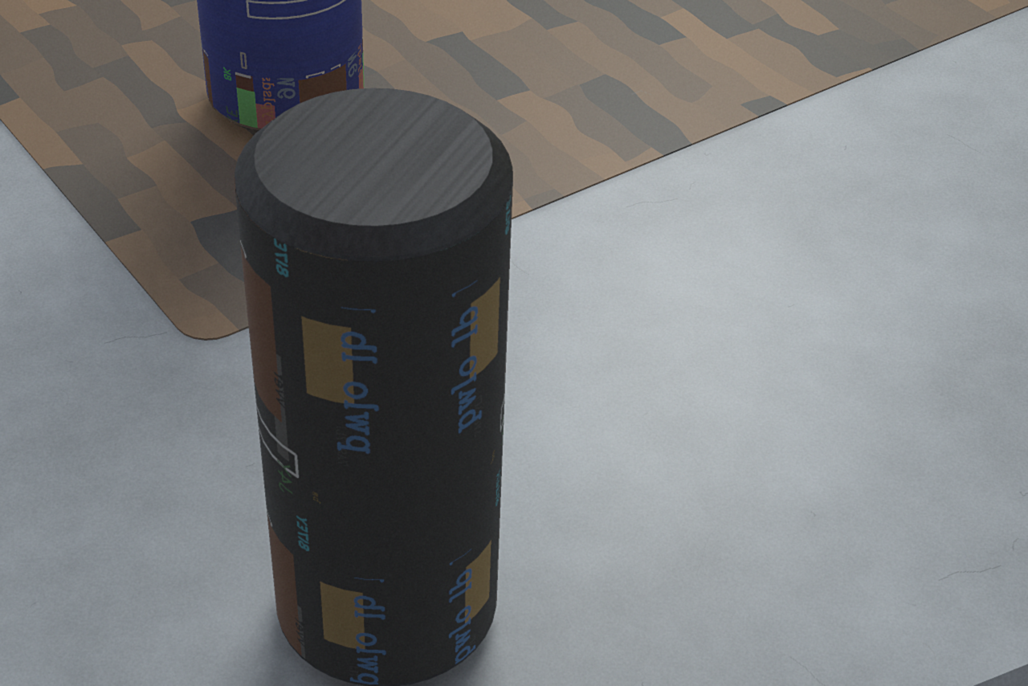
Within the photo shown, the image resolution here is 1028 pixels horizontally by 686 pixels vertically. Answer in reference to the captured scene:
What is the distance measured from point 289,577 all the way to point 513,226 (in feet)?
0.59

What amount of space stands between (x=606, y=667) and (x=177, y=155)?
241 millimetres

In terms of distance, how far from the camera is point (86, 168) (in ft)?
1.75

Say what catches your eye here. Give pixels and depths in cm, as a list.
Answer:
- can (379,375): 31.6 cm

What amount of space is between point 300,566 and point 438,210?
0.10m

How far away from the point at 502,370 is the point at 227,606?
10.7 cm

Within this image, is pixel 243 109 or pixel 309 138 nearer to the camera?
pixel 309 138

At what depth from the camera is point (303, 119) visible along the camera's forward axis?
322 mm

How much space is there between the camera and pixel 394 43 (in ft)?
1.95

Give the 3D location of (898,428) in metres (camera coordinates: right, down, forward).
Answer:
(0.106, 0.023, 0.456)

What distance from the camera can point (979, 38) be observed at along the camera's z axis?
0.61 metres

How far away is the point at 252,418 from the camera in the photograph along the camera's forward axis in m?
0.45

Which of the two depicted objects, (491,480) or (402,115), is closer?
(402,115)

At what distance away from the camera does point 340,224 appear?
0.977 ft

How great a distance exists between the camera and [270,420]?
33.9 cm

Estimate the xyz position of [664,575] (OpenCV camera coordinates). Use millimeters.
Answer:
(38, 58, 414)

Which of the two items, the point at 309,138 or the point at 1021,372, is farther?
the point at 1021,372

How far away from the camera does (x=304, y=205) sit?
0.30 metres
